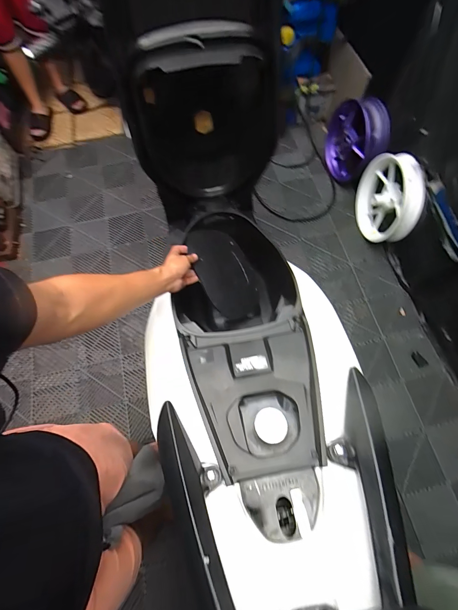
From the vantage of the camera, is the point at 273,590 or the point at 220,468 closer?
the point at 273,590

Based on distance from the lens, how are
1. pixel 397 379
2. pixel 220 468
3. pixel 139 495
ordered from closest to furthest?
pixel 220 468 < pixel 139 495 < pixel 397 379

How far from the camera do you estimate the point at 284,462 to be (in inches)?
18.52

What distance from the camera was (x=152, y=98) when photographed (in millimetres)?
597

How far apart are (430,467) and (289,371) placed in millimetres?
1056

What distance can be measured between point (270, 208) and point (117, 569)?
1.580 meters

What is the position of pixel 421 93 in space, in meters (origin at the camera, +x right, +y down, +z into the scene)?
(0.746, -0.819, 1.134)

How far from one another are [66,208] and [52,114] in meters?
0.797

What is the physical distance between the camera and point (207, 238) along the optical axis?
784 millimetres

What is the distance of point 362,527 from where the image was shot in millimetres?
406

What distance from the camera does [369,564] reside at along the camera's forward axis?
374 mm

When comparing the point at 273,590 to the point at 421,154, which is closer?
the point at 273,590

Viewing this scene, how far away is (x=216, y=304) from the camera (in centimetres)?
74.3

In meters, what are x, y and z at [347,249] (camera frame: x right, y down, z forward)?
(0.626, -0.294, 1.544)

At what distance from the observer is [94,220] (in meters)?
1.675

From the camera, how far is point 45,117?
6.425 feet

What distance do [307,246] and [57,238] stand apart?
1.396 meters

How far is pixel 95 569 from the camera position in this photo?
1.421ft

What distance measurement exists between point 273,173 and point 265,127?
1192 millimetres

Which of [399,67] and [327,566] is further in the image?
[399,67]

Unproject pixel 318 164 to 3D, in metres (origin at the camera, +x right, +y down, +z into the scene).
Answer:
(0.534, -0.837, 1.740)

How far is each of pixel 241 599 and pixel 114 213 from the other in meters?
1.753

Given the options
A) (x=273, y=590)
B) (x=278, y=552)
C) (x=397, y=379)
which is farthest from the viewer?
(x=397, y=379)
